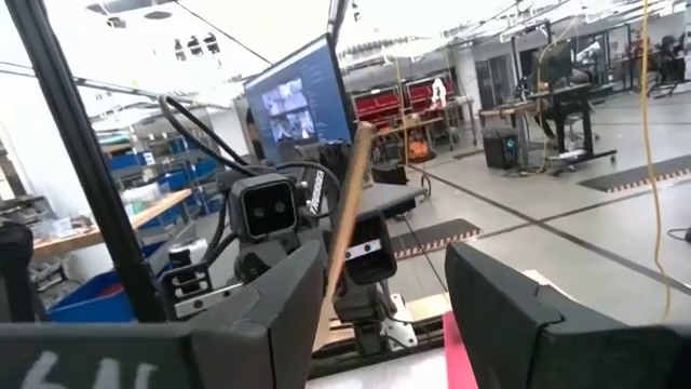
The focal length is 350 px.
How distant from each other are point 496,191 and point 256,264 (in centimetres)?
414.7

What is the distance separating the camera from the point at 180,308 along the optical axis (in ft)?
0.747

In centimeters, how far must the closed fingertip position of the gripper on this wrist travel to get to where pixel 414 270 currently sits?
269.5

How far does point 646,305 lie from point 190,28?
5.240 metres

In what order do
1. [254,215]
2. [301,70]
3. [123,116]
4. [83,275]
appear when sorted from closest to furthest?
1. [254,215]
2. [301,70]
3. [83,275]
4. [123,116]

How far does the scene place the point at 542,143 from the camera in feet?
15.434

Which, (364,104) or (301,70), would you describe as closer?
(301,70)

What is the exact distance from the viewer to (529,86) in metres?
4.725

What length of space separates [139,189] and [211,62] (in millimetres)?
2965

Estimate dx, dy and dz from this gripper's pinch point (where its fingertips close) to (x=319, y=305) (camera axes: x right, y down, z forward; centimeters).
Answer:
(-1.9, 1.1, -1.3)

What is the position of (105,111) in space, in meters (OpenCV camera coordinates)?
(-3.183, -1.101, 4.503)

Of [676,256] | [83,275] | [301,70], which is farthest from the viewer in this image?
[83,275]

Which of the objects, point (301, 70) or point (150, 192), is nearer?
point (301, 70)

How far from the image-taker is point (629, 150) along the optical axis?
13.989 feet

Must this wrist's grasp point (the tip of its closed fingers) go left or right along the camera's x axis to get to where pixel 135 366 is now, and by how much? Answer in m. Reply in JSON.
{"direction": "left", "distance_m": 0.033}

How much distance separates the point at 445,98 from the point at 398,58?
3.190ft

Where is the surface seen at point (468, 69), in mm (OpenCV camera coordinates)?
(1870, -2007, 5520)

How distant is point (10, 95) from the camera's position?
3.083 metres

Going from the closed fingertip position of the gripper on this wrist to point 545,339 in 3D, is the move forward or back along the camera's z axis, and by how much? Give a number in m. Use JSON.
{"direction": "back", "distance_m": 0.050}

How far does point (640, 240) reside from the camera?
7.827 ft

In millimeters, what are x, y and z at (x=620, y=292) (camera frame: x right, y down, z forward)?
(1514, 536, 1938)

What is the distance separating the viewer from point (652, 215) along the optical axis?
2.671 metres

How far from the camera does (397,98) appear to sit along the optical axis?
5565 millimetres

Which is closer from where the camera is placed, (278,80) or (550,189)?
(278,80)

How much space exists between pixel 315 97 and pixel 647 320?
191.3cm

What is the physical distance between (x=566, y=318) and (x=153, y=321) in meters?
0.659

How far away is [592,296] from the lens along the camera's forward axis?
1951 millimetres
